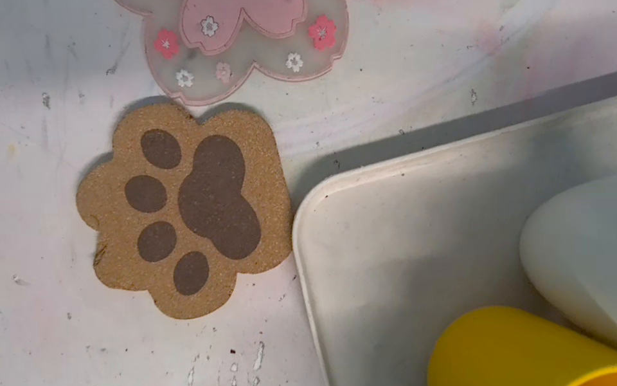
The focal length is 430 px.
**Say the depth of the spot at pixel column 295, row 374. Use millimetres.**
263 mm

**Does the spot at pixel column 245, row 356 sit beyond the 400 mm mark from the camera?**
nope

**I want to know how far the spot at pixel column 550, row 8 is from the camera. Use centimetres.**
27.8 cm

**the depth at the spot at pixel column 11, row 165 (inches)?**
9.5 in

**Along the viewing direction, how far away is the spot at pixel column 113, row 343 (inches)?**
9.8 in

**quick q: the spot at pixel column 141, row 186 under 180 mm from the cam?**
nope

